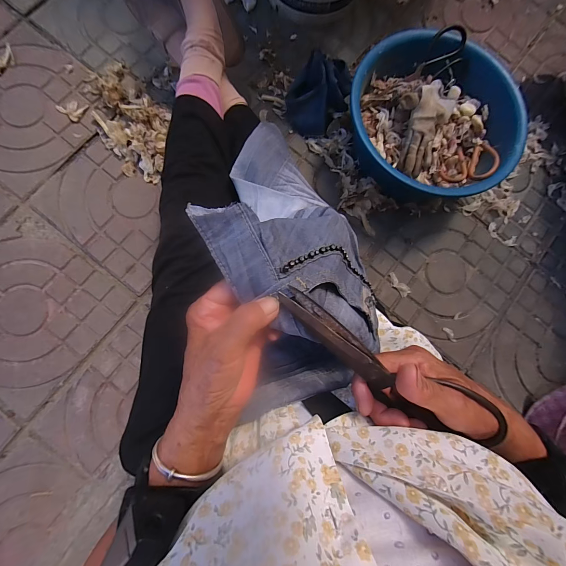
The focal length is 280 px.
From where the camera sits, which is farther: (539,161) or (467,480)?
(539,161)

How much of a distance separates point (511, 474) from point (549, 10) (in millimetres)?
1111

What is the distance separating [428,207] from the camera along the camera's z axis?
63.0 centimetres

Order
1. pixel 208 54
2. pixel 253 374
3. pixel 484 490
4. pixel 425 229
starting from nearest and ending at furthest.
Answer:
pixel 484 490 < pixel 253 374 < pixel 208 54 < pixel 425 229

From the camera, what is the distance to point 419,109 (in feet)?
1.70

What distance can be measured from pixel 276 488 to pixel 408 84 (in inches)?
26.70

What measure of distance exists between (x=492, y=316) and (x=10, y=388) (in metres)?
0.98

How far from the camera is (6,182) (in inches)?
23.26

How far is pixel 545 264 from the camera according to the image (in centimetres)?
63.1

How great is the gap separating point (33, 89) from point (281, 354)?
2.557ft

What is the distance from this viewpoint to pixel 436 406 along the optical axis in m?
0.20

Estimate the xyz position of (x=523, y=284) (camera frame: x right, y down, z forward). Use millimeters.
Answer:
(524, 4, 621)

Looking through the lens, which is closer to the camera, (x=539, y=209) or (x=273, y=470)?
(x=273, y=470)

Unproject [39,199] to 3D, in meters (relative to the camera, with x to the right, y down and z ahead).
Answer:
(-0.503, -0.172, 0.590)

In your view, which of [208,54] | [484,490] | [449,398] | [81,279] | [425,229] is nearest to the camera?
[484,490]

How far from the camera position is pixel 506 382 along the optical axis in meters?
0.59

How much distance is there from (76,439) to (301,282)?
0.60 m

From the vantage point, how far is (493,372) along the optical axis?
59.6cm

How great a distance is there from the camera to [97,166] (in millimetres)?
606

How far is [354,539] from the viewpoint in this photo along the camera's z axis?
0.15 metres

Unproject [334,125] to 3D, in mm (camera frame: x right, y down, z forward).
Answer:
(114, -346, 625)

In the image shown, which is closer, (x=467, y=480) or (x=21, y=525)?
(x=467, y=480)

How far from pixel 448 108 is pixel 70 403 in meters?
0.94
